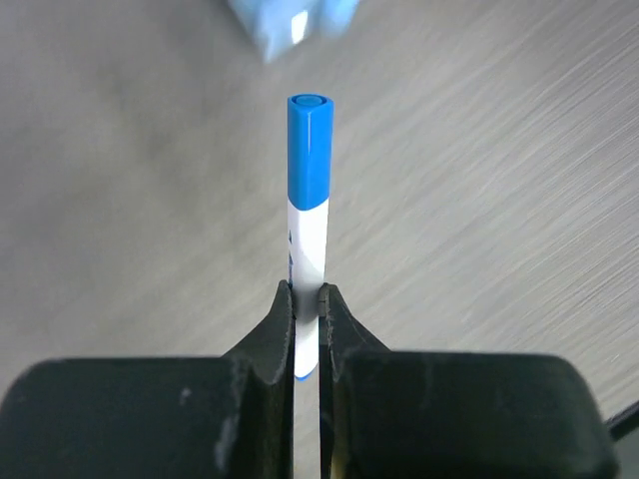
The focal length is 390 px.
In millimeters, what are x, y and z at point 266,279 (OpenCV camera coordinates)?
(-34, 24, 244)

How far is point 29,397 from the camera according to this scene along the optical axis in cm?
3.2

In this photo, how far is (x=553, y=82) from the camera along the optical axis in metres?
0.235

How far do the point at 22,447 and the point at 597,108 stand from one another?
30.9cm

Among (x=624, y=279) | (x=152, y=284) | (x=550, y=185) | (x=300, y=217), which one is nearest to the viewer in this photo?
(x=300, y=217)

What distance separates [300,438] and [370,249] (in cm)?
15.2

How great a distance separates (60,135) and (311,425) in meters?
0.243

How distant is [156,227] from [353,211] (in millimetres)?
116

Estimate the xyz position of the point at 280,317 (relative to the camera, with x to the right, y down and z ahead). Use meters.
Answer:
(-0.011, 0.021, 0.106)

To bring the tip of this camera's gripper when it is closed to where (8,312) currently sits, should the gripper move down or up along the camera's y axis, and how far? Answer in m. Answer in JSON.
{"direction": "down", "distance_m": 0.023}

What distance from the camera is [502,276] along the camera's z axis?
272mm

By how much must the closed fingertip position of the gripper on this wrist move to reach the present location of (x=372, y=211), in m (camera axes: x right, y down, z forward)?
(0.036, -0.037, 0.092)

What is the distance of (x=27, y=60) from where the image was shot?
189 millimetres

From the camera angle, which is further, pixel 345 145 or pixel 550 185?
pixel 550 185

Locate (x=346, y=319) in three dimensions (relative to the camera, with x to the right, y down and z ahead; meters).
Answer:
(0.007, 0.021, 0.105)

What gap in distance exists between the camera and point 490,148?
0.792 feet

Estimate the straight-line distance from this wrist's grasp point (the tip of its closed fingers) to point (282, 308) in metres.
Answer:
0.035

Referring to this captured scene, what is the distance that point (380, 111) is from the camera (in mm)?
224

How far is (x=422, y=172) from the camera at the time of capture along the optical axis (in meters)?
0.239

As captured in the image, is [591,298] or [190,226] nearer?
[190,226]

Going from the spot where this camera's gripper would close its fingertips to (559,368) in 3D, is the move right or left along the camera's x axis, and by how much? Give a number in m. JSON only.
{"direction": "right", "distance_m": 0.025}

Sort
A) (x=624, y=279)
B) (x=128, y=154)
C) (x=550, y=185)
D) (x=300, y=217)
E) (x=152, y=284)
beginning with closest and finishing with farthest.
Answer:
(x=300, y=217)
(x=128, y=154)
(x=152, y=284)
(x=550, y=185)
(x=624, y=279)

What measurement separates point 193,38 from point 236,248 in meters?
0.115

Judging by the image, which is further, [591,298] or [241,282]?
[591,298]

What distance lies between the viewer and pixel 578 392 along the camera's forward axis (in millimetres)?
33

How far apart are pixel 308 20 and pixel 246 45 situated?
34 mm

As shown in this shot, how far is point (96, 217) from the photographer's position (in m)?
0.217
